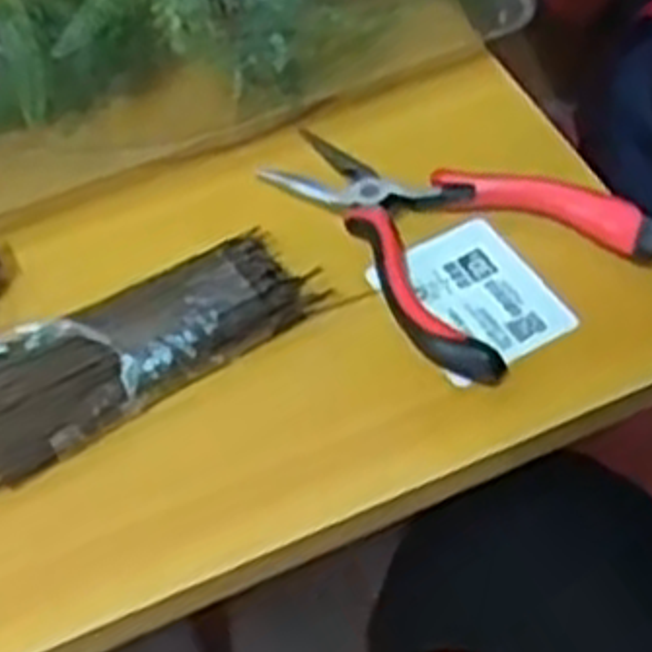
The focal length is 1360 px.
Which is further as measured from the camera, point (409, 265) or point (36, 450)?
point (409, 265)

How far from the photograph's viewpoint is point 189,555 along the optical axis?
0.43 m

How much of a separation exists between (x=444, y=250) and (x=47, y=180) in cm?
14.5

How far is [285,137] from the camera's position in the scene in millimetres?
508

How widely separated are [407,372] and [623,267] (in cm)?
8.4

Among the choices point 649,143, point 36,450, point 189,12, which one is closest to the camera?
point 36,450

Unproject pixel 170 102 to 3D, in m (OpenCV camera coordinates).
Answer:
(-0.058, -0.084, 0.521)

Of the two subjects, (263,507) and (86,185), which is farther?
(86,185)

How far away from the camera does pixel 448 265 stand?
0.47 metres

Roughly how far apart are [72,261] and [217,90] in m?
0.09

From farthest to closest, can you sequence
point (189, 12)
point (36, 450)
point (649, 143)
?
point (649, 143)
point (189, 12)
point (36, 450)

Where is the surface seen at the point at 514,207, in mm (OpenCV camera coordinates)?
(66, -41, 471)

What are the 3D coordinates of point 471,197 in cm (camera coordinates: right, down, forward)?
(5.1, -4.5, 47.4)

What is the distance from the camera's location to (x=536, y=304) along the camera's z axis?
45.3 cm

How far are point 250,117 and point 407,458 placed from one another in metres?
0.15

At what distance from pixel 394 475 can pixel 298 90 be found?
162 millimetres

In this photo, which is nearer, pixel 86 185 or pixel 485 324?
pixel 485 324

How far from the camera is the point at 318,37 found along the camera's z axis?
50.4 cm

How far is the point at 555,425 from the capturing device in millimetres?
439

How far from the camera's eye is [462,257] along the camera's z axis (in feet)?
1.54

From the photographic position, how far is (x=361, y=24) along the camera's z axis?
0.51m

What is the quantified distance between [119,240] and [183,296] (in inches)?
2.38

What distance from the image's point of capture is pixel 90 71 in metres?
0.51
